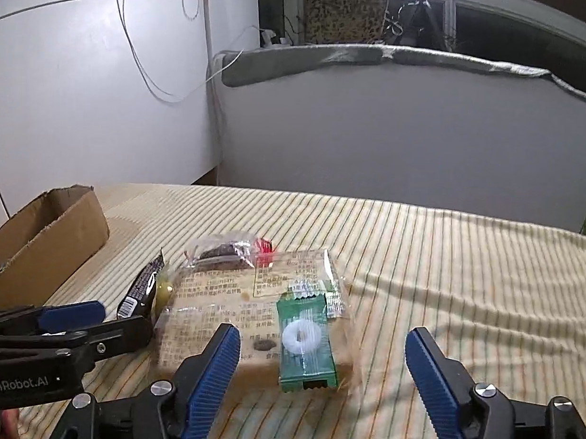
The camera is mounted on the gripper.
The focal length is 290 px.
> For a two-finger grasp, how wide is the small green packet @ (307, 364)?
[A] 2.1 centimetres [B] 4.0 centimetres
[A] 2.1 centimetres
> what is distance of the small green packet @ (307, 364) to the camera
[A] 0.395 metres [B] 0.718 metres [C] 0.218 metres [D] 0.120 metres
[D] 0.120 metres
